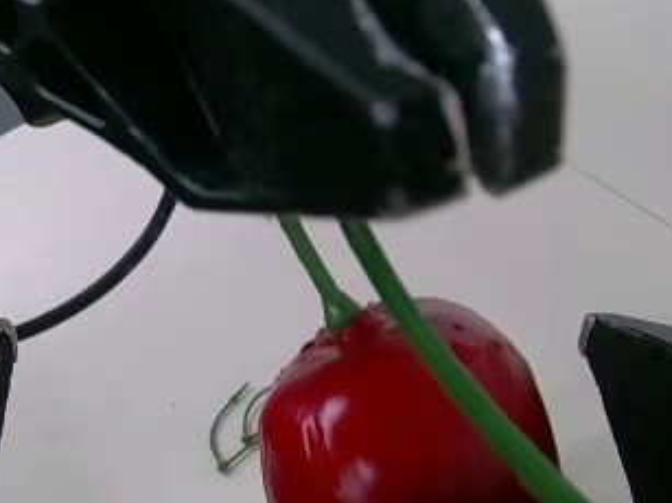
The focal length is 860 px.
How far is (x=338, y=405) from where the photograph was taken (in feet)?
0.26

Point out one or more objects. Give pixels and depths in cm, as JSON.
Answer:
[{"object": "cherry", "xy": [403, 475], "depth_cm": 7.8}]

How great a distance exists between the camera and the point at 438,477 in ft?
0.26

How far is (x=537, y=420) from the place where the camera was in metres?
0.08

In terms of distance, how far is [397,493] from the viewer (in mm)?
78

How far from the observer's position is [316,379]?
8.3cm

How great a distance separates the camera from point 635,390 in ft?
0.30

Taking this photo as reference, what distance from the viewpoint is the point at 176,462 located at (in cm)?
37.3

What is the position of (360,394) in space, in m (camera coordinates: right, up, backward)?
(0.002, -0.013, -0.078)

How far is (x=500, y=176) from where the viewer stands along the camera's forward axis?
0.05 metres
